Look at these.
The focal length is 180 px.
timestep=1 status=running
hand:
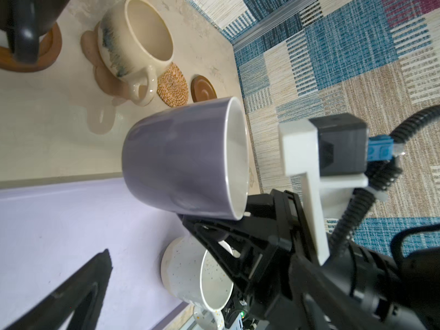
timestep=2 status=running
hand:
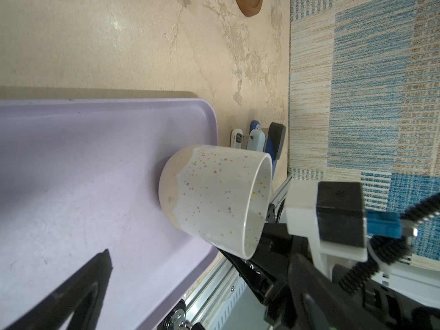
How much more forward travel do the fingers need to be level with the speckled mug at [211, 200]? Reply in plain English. Close to 62 millimeters.
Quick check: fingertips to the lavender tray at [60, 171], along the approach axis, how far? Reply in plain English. Approximately 56 millimeters.
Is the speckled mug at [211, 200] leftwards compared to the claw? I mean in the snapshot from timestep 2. no
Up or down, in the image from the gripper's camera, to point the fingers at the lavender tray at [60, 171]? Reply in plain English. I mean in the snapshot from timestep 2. Up, toward the lavender tray at [60, 171].
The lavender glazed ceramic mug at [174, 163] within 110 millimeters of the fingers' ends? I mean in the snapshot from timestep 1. yes
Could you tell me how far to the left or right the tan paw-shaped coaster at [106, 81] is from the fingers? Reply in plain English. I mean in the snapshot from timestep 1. Maybe 143 millimeters left.
